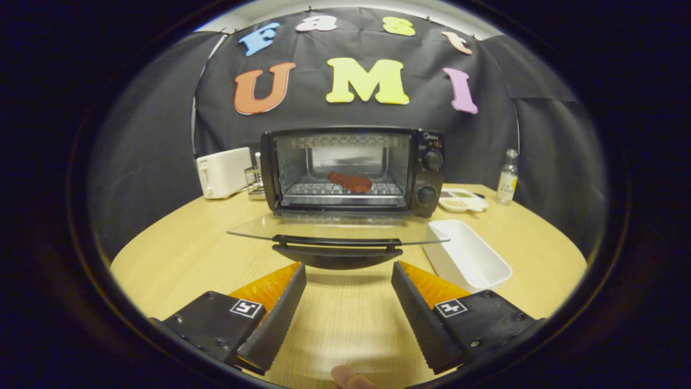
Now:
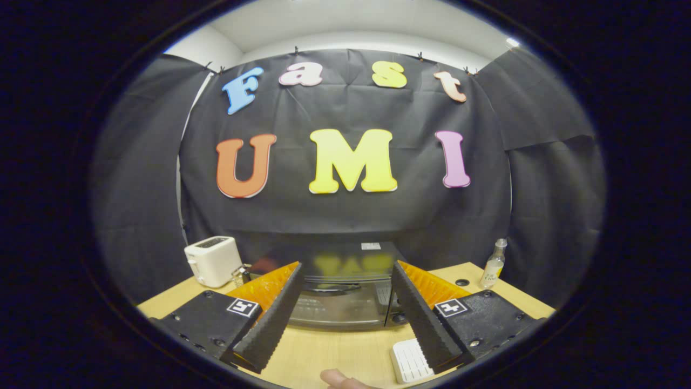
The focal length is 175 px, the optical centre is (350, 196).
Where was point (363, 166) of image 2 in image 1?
[377, 83]
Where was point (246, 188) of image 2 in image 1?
[264, 104]
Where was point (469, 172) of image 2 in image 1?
[476, 103]
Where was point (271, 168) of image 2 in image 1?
[290, 86]
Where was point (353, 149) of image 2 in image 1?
[367, 71]
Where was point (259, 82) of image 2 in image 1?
[276, 32]
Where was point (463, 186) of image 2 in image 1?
[472, 113]
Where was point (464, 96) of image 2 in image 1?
[470, 51]
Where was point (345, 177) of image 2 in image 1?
[360, 90]
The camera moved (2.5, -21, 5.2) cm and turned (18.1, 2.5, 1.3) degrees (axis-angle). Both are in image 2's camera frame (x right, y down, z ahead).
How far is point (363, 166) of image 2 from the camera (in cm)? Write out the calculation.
Match in image 1: (377, 83)
Lens distortion: too large to triangulate
Depth ≈ 68.8 cm
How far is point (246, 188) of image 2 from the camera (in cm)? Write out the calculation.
Match in image 1: (264, 104)
Lens distortion: too large to triangulate
Depth ≈ 64.7 cm
